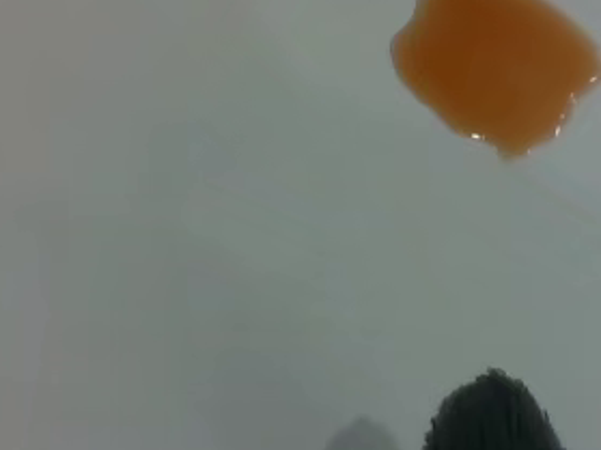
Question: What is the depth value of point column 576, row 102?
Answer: 260 mm

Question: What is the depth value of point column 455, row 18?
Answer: 261 mm

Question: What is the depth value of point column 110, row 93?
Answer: 234 mm

